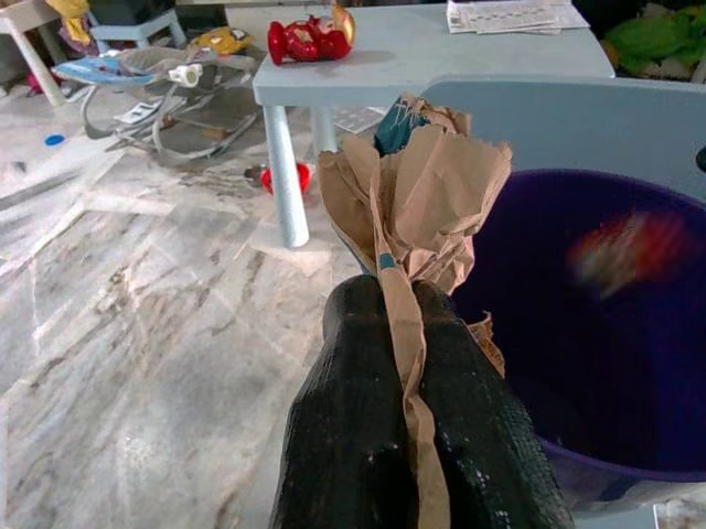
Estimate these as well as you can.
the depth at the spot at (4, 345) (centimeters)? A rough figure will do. around 105 cm
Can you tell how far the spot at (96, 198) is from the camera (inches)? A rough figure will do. around 56 in
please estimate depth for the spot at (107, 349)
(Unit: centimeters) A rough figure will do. around 102 cm
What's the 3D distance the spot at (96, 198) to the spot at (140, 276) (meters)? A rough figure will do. around 0.43 m
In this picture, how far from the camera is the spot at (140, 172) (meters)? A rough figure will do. around 1.51 m
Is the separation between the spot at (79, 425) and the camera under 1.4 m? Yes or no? yes
